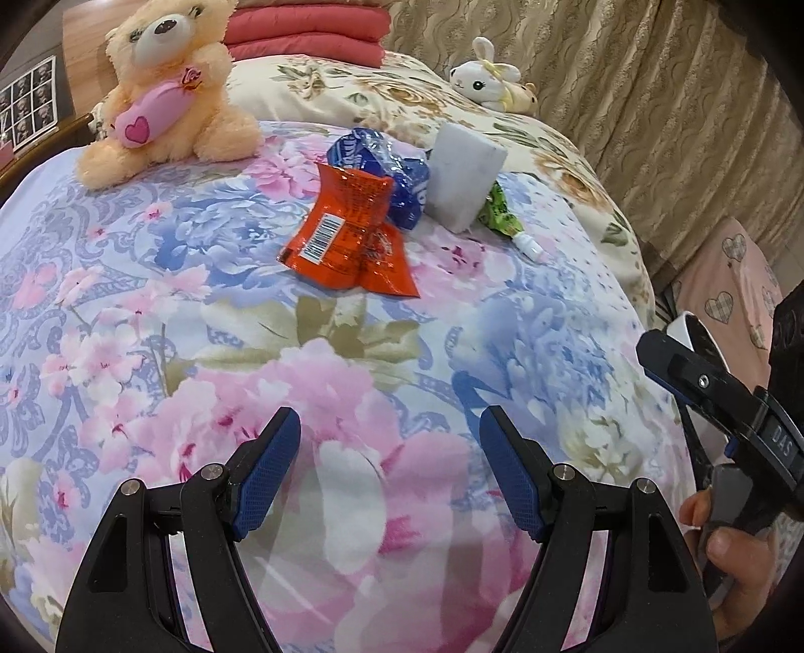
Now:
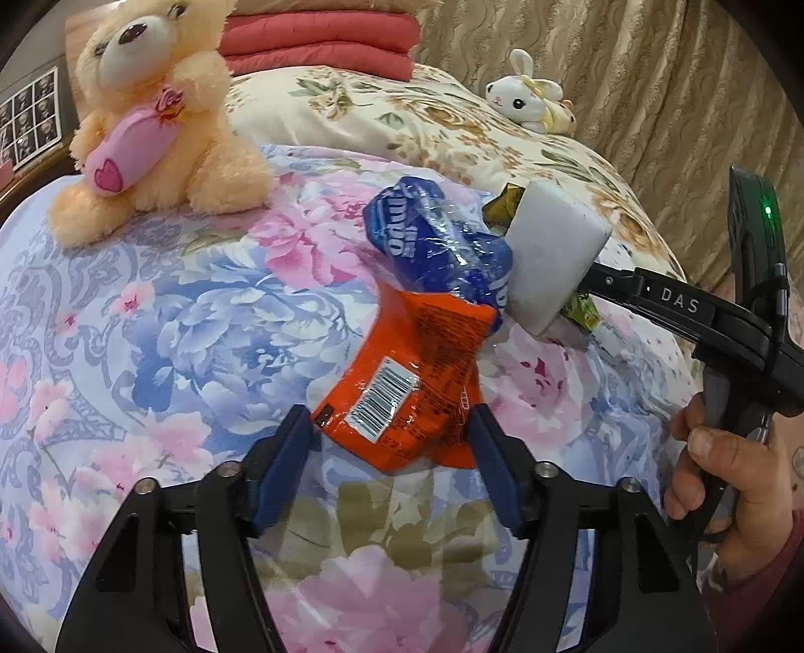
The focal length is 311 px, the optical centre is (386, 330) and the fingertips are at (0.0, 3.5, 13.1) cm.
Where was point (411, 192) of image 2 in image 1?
[360, 135]
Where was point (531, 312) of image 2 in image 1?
[449, 213]
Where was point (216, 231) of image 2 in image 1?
[218, 171]
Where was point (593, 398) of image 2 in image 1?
[509, 280]
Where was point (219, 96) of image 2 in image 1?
[225, 76]
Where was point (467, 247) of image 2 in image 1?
[394, 163]
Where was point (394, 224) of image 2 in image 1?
[347, 156]
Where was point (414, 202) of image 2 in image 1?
[361, 141]
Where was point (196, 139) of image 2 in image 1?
[205, 107]
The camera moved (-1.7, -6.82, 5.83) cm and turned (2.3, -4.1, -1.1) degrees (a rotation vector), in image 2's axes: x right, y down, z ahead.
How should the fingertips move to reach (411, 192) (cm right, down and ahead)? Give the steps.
Match in image 1: (360, 135)
Lens distortion: too large to triangulate
Depth ≈ 15.2 cm
Right of the camera ≈ 1.3 cm
Down from the camera ≈ -7.3 cm
Offset = (right, down, depth) - fingertips = (1.3, -7.3, 15.2) - (0.0, 3.5, 13.1) = (1.3, -10.8, 2.1) cm
If I closed now, would that point be between the fingertips? no
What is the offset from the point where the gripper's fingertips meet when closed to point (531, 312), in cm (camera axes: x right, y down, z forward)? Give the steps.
Match in image 1: (449, 213)
Lens distortion: too large to triangulate
Depth ≈ 16.5 cm
Right of the camera ≈ 8.3 cm
Down from the camera ≈ -1.0 cm
Offset = (right, down, depth) - fingertips = (8.3, -1.0, 16.5) - (0.0, 3.5, 13.1) = (8.3, -4.5, 3.4) cm
If I closed now, would that point be between the fingertips? no
